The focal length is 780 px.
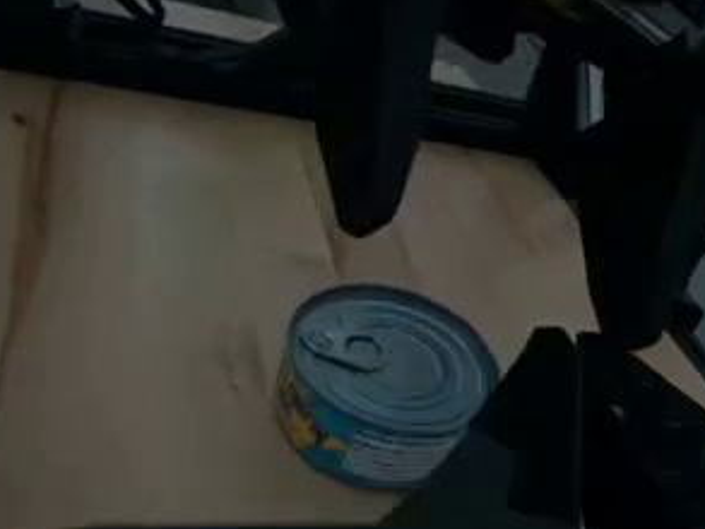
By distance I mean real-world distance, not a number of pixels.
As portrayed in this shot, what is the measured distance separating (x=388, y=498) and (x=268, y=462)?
0.148ft

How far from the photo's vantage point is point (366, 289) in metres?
0.337

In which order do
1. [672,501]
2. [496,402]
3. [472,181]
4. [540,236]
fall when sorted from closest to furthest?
[672,501] < [496,402] < [540,236] < [472,181]

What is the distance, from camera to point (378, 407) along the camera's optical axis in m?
0.285

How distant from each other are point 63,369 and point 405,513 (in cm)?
27.2

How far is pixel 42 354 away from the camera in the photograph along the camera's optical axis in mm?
313

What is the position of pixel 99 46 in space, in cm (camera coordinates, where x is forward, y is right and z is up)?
(50.2, -14.8, 13.1)

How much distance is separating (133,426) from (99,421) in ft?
0.036

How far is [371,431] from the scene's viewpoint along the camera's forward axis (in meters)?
0.279

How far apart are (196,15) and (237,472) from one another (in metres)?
0.390

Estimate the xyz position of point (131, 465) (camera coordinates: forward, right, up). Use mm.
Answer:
(281, -71, -66)

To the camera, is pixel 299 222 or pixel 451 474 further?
pixel 299 222

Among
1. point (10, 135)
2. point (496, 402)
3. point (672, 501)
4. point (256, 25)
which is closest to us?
point (672, 501)

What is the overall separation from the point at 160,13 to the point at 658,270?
0.474 m

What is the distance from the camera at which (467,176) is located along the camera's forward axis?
541mm

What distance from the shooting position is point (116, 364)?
0.317m

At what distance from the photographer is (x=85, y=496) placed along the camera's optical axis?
0.879 ft

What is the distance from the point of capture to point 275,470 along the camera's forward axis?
0.959 feet

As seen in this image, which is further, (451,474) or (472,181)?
(472,181)

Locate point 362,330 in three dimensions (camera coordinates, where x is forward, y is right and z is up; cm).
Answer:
(31.9, 0.5, -2.6)

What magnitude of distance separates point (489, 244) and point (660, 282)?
1.077ft

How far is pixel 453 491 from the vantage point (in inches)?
2.48
